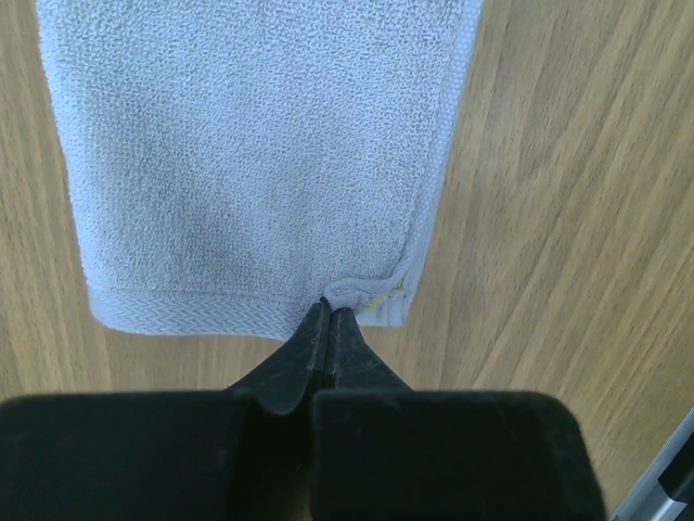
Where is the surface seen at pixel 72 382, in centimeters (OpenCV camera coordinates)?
(-12.7, 5.3, 19.2)

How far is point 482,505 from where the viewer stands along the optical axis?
29mm

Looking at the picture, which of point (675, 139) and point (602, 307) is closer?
point (675, 139)

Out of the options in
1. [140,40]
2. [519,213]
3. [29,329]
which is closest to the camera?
[140,40]

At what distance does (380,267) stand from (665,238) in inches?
4.07

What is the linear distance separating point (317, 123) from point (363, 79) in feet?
0.06

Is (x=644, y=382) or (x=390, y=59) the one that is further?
(x=644, y=382)

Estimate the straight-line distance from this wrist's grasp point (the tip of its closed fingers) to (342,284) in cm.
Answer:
1.1

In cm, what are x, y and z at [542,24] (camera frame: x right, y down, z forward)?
(5.7, -7.1, 12.3)

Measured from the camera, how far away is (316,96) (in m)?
0.13

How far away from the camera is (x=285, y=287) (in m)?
0.16

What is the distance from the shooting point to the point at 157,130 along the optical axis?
0.440ft

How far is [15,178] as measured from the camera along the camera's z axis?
150mm

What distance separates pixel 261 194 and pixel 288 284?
3.4cm

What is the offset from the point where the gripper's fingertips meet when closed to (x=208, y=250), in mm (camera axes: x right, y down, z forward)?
(-45, -22, 1)

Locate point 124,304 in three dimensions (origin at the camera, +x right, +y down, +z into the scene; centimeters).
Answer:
(-8.5, 1.4, 15.9)

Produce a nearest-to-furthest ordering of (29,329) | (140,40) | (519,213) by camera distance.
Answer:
(140,40)
(519,213)
(29,329)

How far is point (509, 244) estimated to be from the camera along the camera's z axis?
15.4 centimetres

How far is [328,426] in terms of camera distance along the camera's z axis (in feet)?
0.11

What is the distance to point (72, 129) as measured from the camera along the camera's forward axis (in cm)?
13.2

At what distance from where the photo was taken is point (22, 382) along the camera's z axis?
19.3 cm

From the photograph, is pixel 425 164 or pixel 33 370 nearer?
pixel 425 164

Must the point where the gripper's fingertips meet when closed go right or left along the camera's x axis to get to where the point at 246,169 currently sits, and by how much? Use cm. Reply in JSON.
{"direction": "left", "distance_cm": 2.8}

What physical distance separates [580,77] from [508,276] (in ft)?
0.23

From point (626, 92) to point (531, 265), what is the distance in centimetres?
6.3

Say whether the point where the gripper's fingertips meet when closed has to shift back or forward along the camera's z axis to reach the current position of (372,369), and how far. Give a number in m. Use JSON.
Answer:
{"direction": "back", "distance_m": 0.061}

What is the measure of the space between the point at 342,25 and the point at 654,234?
5.08 inches
